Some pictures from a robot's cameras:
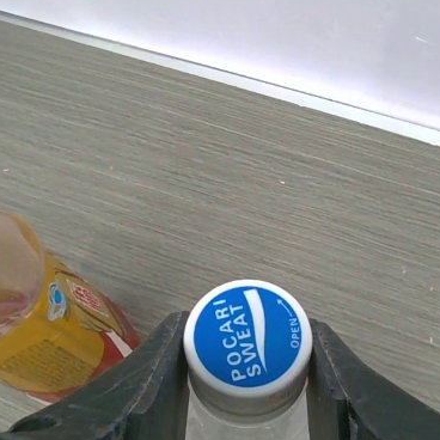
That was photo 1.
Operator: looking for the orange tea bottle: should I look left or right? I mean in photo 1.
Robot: Left.
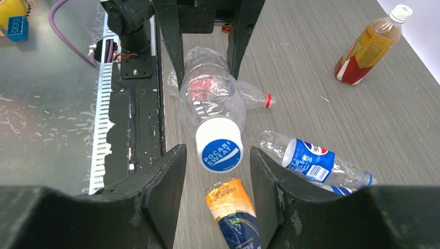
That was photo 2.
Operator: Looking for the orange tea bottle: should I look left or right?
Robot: Right.
